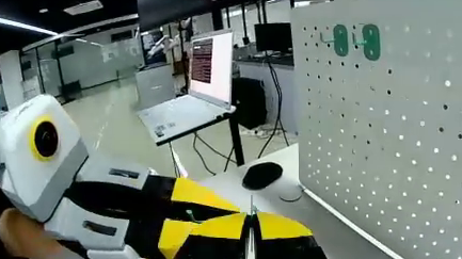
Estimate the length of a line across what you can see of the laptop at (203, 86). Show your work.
Actual size ≈ 34.0 cm
Opposite edges: (162, 143), (232, 48)
Apparent size = sqrt((232 - 162)^2 + (143 - 48)^2) = 118 px
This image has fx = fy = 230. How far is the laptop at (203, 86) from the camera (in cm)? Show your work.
Depth = focal length * actual size / apparent size = 230 * 34.0 / 118 = 66.3 cm
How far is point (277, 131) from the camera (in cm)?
264.1
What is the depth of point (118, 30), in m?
4.711
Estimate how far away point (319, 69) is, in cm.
33.8
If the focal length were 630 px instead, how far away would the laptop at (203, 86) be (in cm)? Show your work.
Depth = focal length * actual size / apparent size = 630 * 34.0 / 118 = 181.5 cm
